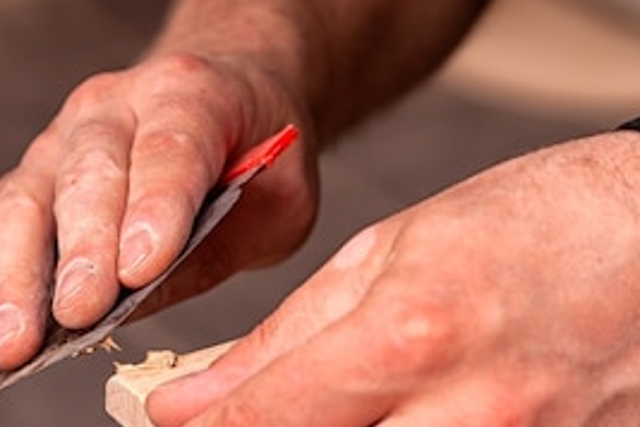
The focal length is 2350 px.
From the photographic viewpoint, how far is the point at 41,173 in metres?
1.10

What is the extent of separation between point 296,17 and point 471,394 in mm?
465

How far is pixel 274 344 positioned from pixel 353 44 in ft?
1.48

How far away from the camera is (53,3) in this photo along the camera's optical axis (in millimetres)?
3571

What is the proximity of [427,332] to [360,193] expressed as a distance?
7.38ft

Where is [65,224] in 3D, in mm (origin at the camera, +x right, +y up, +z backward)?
(-113, -5, -1044)

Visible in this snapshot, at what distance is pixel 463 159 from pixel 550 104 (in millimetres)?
215

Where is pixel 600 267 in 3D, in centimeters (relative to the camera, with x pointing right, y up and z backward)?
(10, -2, -84)

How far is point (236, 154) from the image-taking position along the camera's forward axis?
3.69 feet

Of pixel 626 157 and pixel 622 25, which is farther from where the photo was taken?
pixel 622 25

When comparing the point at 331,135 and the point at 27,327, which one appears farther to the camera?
the point at 331,135

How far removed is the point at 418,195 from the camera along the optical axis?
3062mm

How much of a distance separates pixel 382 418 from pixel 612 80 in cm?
258

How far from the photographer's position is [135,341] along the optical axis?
2.79 meters

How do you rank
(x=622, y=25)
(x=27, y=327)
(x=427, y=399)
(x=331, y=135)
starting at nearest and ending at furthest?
(x=427, y=399) → (x=27, y=327) → (x=331, y=135) → (x=622, y=25)

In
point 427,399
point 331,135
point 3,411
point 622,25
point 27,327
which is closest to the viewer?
point 427,399

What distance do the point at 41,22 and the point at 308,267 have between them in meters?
0.86

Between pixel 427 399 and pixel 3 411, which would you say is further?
pixel 3 411

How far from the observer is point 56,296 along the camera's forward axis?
3.30 feet

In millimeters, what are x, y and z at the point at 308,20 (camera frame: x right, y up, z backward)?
(-6, 103, -1256)

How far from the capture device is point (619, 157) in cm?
87

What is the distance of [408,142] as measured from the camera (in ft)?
10.5

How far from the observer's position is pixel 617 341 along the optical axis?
2.76ft
